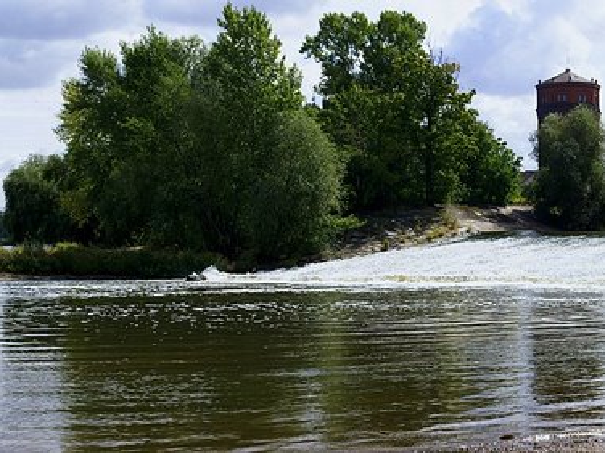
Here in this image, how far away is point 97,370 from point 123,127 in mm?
50269

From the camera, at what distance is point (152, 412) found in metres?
13.7

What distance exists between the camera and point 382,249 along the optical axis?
6445 centimetres

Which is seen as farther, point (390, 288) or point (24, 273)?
point (24, 273)

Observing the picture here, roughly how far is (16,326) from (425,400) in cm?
1466

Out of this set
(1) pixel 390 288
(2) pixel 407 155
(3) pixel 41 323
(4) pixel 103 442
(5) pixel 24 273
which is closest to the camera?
(4) pixel 103 442

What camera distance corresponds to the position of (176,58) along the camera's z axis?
6979 cm

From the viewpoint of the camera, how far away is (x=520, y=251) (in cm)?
5402

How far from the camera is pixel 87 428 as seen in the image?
1262cm

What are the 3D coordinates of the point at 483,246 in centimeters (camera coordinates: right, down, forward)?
(723, 81, 5724)

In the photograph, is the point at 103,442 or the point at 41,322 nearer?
the point at 103,442

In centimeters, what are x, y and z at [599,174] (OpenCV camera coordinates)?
(1523, -270, 7414)

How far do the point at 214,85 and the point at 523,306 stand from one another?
32.5m

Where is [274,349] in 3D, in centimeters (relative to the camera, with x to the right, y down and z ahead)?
(-43, 186, 2116)

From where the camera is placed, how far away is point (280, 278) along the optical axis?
5598 centimetres

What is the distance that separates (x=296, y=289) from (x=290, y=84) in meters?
23.0

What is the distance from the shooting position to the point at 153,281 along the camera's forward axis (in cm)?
5528

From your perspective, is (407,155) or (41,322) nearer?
(41,322)

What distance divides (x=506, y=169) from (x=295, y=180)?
2261 cm

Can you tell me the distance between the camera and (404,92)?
75654 mm

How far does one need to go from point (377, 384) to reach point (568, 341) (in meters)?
7.03

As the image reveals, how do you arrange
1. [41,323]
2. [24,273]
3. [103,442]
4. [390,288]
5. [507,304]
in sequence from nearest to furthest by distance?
1. [103,442]
2. [41,323]
3. [507,304]
4. [390,288]
5. [24,273]

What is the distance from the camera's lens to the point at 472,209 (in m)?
75.7
